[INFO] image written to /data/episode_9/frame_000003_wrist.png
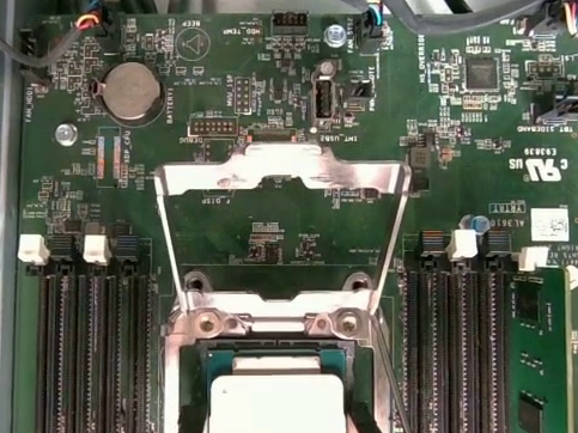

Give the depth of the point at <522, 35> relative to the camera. approximately 175 mm
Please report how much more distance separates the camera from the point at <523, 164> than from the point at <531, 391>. approximately 23 mm
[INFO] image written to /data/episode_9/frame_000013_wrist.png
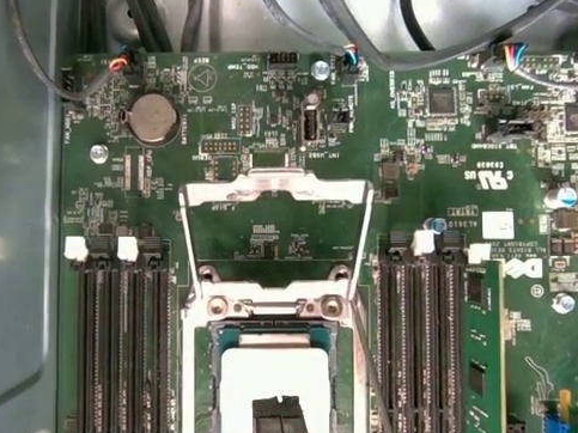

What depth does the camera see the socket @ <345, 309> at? approximately 194 mm
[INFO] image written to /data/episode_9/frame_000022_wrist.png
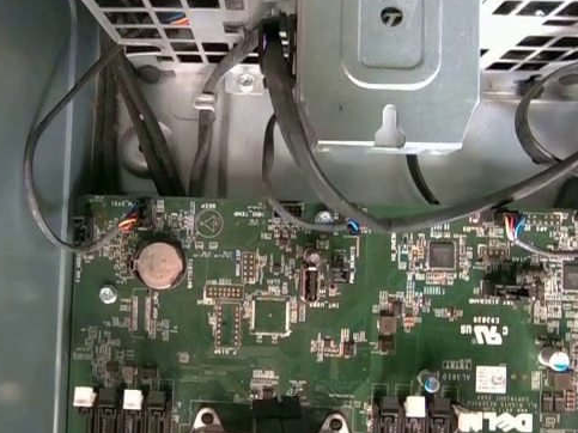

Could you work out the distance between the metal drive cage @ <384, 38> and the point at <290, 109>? approximately 32 mm
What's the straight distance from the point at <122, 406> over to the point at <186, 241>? approximately 75 mm
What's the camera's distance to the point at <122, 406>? approximately 193 mm
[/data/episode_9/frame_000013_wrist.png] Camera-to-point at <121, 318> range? approximately 192 mm
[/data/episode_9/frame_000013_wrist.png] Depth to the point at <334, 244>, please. approximately 201 mm
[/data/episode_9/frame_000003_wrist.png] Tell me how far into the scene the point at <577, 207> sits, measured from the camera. approximately 172 mm
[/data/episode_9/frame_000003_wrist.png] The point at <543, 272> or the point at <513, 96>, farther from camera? the point at <513, 96>
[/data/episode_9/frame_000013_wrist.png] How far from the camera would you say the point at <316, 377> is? approximately 188 mm
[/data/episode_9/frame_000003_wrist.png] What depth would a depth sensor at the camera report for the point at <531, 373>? approximately 149 mm
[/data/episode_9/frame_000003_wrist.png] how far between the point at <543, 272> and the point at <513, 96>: approximately 65 mm
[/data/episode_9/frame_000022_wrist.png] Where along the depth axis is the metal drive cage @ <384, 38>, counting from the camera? approximately 131 mm
